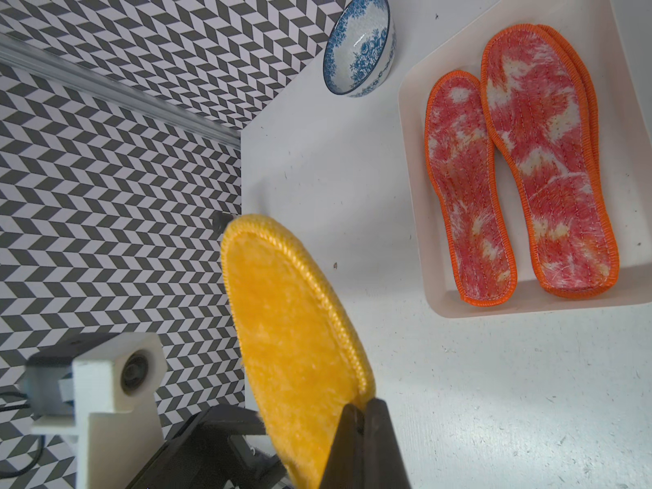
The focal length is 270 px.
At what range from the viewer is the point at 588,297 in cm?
20.4

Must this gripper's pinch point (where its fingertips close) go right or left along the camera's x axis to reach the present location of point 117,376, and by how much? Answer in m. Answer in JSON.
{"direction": "left", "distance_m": 0.113}

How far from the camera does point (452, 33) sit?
0.325 m

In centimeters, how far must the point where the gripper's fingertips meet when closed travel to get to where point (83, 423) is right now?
13.8

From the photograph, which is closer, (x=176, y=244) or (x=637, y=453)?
(x=637, y=453)

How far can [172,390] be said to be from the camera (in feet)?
1.890

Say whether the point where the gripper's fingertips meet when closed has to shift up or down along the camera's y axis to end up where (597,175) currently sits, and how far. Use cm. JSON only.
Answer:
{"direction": "up", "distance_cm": 10.7}

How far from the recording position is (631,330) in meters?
0.192

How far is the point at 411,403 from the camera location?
0.318 m

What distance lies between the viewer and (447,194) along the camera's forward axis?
296 millimetres

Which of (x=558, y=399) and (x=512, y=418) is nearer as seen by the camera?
(x=558, y=399)

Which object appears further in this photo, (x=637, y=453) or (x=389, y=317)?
(x=389, y=317)

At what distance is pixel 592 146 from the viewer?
0.212 m

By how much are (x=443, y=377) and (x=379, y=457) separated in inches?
10.83

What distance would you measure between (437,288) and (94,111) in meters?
0.699

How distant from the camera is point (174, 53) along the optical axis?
1.773 ft

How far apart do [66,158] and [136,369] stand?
0.560 m

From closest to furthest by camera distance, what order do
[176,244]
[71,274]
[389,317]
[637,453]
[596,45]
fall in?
1. [637,453]
2. [596,45]
3. [389,317]
4. [71,274]
5. [176,244]

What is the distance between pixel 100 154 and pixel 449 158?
25.13 inches

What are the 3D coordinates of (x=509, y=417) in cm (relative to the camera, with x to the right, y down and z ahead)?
(17.7, 15.5, 24.4)

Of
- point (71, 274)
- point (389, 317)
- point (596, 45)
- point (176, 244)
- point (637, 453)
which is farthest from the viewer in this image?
point (176, 244)

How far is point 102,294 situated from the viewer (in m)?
0.530

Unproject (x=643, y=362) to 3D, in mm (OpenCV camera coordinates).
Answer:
(240, 83, 185)

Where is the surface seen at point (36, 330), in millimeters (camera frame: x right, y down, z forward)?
(-459, 129, 468)

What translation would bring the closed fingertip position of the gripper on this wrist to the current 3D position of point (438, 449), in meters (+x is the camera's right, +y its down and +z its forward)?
(0.120, 0.162, 0.198)

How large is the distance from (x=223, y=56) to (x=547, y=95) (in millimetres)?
536

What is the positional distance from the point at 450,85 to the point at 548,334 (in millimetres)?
262
